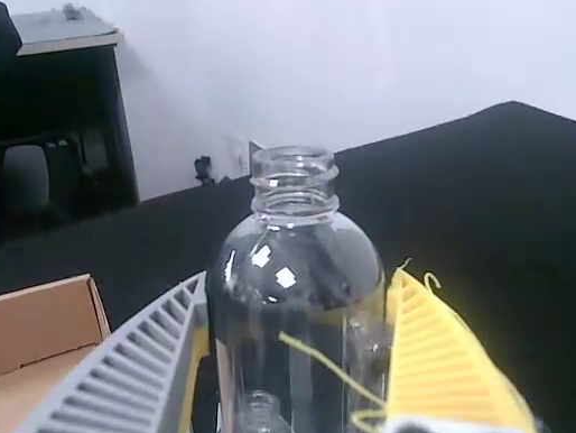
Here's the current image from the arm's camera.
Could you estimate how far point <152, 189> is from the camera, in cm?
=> Point <152, 189> appears at a camera distance of 155.9 cm.
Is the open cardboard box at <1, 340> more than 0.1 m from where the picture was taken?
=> Yes
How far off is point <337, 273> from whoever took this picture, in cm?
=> Point <337, 273> is at a depth of 11.4 cm.
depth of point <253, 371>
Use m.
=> The distance from the camera to point <253, 371> is 0.117 m.
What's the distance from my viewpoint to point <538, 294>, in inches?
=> Point <538, 294> has a depth from the camera of 15.8 in.
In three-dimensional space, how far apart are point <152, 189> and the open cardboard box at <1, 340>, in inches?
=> Measured point to point, point <152, 189> and the open cardboard box at <1, 340> are 51.0 in apart.
